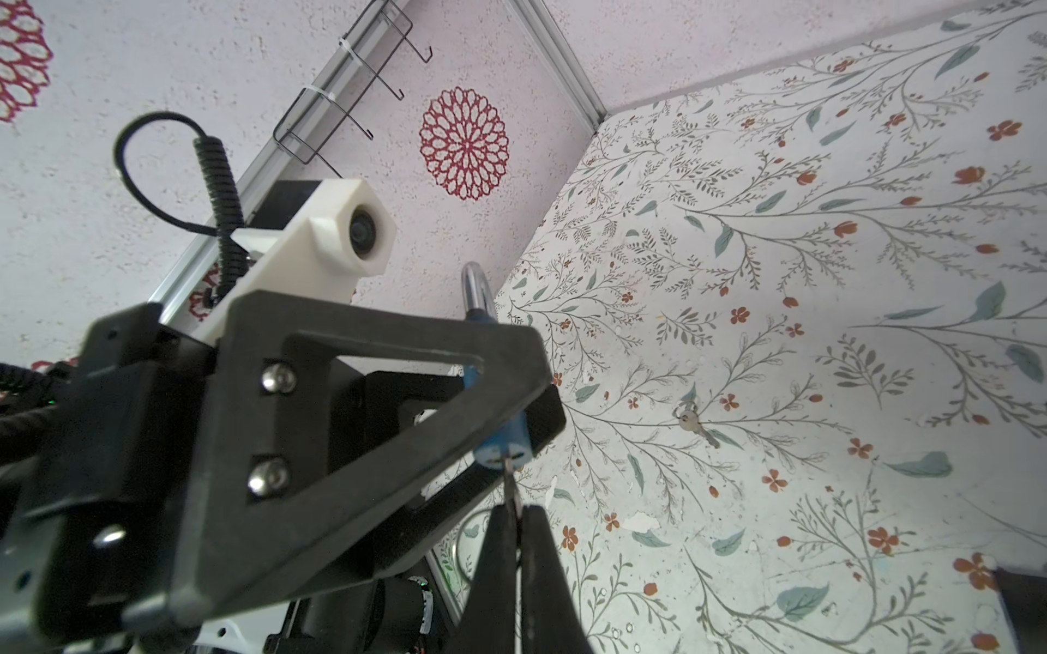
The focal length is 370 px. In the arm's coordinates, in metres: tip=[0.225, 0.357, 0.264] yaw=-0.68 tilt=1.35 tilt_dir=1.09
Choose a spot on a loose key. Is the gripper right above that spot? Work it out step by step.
Loose key: pixel (694, 424)
Going straight down, the gripper lands at: (516, 527)
Error right in the picture: about -0.005 m (measured in the arm's xy plane; from this camera angle, the point appears right of the landing spot)
Error up in the picture: about 0.135 m
Picture right, in the arm's axes = (cos(yaw), sin(yaw)) = (cos(-0.68), sin(-0.68)) = (0.778, -0.629)
Picture up, in the arm's axes = (-sin(yaw), cos(yaw)) = (0.629, 0.778)
Move = error right * picture right + error up * picture up = -0.005 * (0.778, -0.629) + 0.135 * (0.629, 0.778) = (0.081, 0.108) m
Target = tip + move = (0.225, 0.357) + (0.081, 0.108) = (0.306, 0.465) m
Length of the move = sqrt(0.081^2 + 0.108^2) = 0.135 m
Lined up (within 0.02 m)? 0.135 >= 0.02, so no
